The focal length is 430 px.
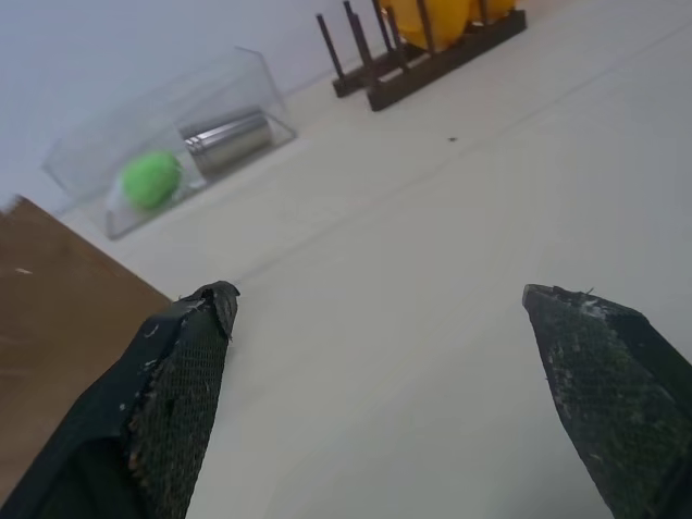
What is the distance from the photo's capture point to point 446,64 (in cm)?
45.7

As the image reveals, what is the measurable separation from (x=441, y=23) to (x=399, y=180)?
0.728 feet

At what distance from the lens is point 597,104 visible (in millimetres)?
306

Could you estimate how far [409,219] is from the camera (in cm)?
28.5

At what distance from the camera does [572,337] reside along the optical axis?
8.1cm

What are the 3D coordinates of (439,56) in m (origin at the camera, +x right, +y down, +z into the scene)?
(0.099, -0.217, 0.460)

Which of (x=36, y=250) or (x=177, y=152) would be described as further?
(x=177, y=152)

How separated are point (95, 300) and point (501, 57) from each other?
434mm

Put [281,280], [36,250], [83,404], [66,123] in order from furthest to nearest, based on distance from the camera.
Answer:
[66,123], [281,280], [36,250], [83,404]

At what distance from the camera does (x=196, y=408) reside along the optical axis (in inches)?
3.03

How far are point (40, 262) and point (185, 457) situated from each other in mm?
173

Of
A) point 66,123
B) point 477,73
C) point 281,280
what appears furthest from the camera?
point 66,123

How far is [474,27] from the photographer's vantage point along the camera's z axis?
0.470m

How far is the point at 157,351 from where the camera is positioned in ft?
0.223

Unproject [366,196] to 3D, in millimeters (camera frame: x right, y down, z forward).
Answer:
(15, -48, 329)

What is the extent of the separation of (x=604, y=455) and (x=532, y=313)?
33mm

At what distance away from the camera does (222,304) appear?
95 millimetres

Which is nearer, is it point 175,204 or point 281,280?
point 281,280

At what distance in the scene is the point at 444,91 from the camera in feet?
1.405

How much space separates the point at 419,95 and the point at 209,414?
16.84 inches

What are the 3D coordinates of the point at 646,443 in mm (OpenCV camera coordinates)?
(44, 27, 62)

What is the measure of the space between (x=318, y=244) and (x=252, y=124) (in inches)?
9.03

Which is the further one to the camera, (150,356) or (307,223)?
(307,223)
